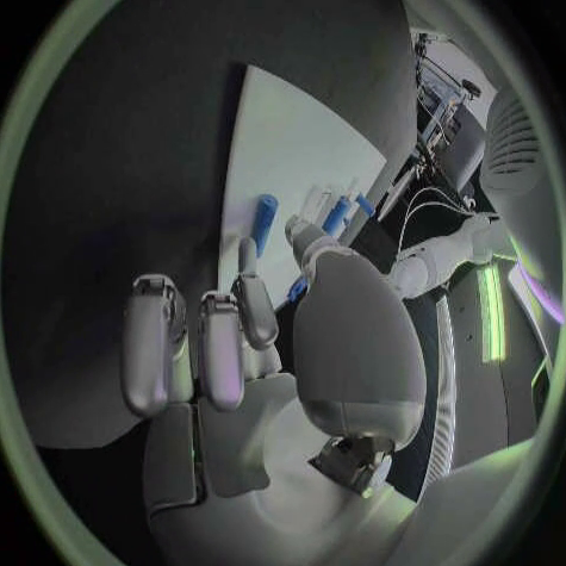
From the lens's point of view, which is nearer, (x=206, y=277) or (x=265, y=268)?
(x=206, y=277)

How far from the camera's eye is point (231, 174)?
9.0cm

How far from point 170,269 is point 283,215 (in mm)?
117

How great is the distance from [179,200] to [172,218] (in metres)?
0.011

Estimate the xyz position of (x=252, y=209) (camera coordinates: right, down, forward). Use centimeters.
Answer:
(-2.5, -4.9, 12.5)

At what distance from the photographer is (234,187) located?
9.8cm

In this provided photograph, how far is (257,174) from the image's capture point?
0.106m

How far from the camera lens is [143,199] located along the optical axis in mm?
61

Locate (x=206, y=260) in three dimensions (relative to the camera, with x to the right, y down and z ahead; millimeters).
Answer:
(-67, -16, 131)

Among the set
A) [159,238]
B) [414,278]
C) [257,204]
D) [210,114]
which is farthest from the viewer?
[414,278]

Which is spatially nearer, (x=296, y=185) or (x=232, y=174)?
(x=232, y=174)

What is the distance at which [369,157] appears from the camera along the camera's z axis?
0.730ft

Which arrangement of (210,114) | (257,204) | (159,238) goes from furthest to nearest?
(257,204) > (159,238) > (210,114)

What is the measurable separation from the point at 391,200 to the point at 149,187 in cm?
228.1

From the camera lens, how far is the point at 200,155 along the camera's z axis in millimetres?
71

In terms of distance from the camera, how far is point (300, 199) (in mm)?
169

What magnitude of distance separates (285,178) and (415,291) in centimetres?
43.6

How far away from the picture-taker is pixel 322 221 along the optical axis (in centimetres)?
22.3

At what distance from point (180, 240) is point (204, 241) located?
0.021 metres

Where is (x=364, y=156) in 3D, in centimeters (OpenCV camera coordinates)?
(12.8, -15.9, 20.5)

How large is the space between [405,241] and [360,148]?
2697mm

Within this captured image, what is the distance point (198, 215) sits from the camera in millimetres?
96

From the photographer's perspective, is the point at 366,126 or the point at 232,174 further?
the point at 366,126
